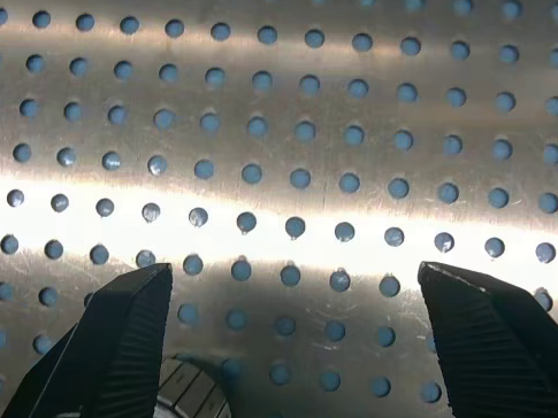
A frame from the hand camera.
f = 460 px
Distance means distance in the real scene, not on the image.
Determine the distance from pixel [177, 49] to pixel [220, 202]. A rough figure will do. Tell me briefly.

roughly 0.06 meters

What distance separates pixel [145, 372] from the camera? A rough figure will do. Answer in a sentence.

It's roughly 0.08 meters from the lens.

Pixel [249, 68] — depth? A rough figure will do. Tell me briefly.

Estimated at 0.18 meters.

Estimate how far from the lens pixel [438, 23] is. A rough figure will do. Answer in a sentence.

I'd say 0.19 meters.

Give me the range from the camera to pixel [220, 202]. A rough figure will do. Tell me briefly.

Estimated at 0.18 meters.

what's the real distance pixel [145, 372] to pixel [438, 23]
A rough figure will do. Tell me briefly.

Around 0.17 meters.

